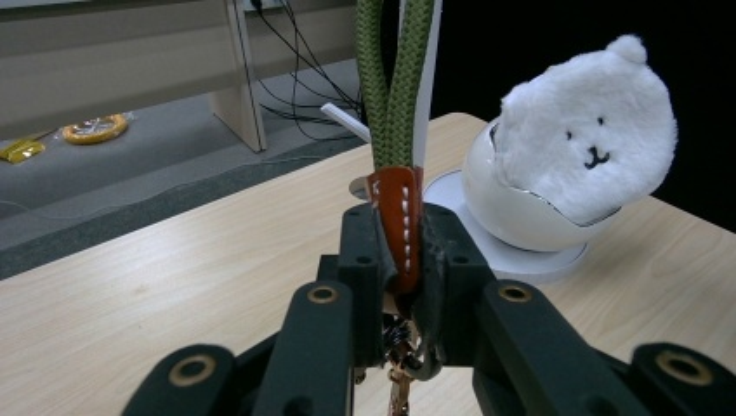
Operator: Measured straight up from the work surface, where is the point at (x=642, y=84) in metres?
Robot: 0.163
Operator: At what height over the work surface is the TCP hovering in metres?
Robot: 0.181
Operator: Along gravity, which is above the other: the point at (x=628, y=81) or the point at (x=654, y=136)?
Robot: point at (x=628, y=81)
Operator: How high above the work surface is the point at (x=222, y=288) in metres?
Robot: 0.000
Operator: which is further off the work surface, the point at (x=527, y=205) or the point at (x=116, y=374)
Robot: point at (x=527, y=205)
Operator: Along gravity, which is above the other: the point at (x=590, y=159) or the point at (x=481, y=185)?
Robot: point at (x=590, y=159)
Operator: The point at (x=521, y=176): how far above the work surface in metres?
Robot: 0.102
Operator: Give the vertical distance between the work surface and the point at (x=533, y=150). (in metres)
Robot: 0.120
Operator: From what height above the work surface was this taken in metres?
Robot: 0.256
